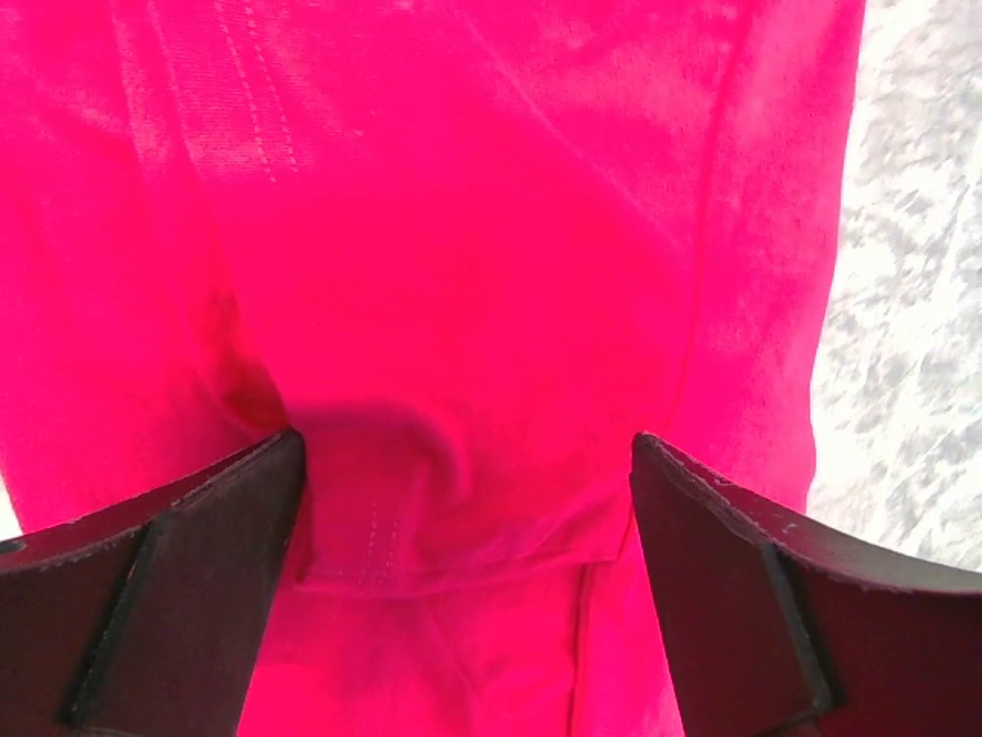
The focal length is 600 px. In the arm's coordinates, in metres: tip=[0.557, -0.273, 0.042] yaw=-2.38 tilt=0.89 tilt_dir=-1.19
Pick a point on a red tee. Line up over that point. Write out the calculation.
Red tee: at (491, 231)
Going straight down, the gripper lands at: (437, 431)
Gap right in the image ≈ 0.014 m
Gap up in the image ≈ 0.056 m
Image right, in the arm's axes = (cos(yaw), sin(yaw)) = (cos(-2.38), sin(-2.38)) = (-0.724, -0.690)
Image up, in the arm's axes = (-sin(yaw), cos(yaw)) = (0.690, -0.724)
Move = gap right × image right + gap up × image up = 0.014 × (-0.724, -0.690) + 0.056 × (0.690, -0.724) = (0.029, -0.050) m
New position = tip + move = (0.557, -0.273) + (0.029, -0.050) = (0.586, -0.323) m
Distance to move = √(0.029² + (-0.050)²) = 0.058 m
Already lined up (within 0.02 m)? 0.058 ≥ 0.02, so no
